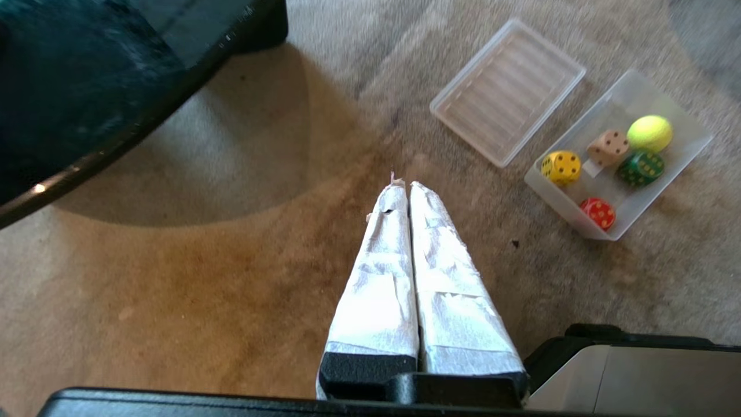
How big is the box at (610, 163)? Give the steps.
Physical size: about 27.8 cm
Endpoints: (561, 216), (672, 98)
Apparent size = sqrt((672 - 561)^2 + (216 - 98)^2) = 162 px
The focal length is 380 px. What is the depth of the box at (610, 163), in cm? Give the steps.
Depth = focal length * physical size / apparent size = 380 * 27.8 / 162 = 65.2 cm
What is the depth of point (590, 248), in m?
0.677
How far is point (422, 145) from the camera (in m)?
0.717
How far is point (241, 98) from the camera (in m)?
0.741
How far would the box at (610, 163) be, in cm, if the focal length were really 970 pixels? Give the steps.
Depth = focal length * physical size / apparent size = 970 * 27.8 / 162 = 166.5 cm
